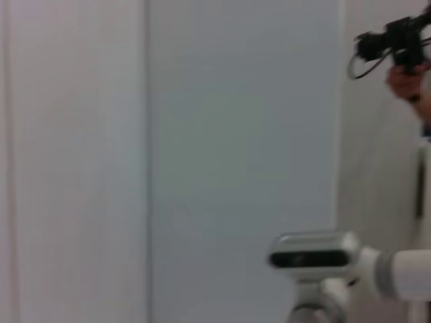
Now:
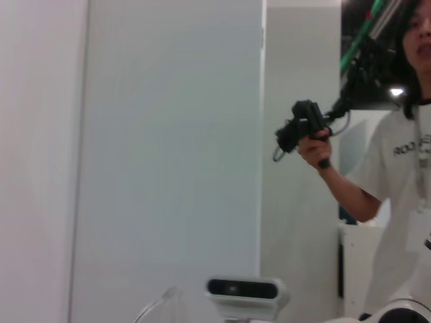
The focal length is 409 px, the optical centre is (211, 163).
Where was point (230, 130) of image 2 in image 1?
[306, 57]
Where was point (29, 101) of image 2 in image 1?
[94, 47]
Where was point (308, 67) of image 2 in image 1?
out of view
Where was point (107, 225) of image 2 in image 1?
[183, 166]
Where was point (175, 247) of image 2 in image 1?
[252, 185]
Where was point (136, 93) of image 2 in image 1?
[200, 25]
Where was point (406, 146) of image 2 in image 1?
out of view
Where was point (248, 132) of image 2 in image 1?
[327, 57]
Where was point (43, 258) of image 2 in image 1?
[127, 201]
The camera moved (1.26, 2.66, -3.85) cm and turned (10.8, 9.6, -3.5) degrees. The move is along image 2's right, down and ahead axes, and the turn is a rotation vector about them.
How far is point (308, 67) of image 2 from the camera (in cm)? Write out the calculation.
In image 1: out of view, so can't triangulate
Estimated depth ≈ 201.6 cm
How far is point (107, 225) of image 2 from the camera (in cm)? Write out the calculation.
In image 1: (183, 166)
Lens distortion: small
Without the rotation = (183, 166) rotated by (-10.8, -9.6, 3.5) degrees = (109, 241)
Disparity in y = 241 - 225 = 16 px
Pixels from centre = 241 - 163 = 78 px
Depth = (focal length · move down - pixels from centre · move ahead) / disparity = (409 · 2.66 - 78 · (-3.85)) / 16 = (1087.94 - (-300.3)) / 16 = 1388.24 / 16 = 86.8 cm
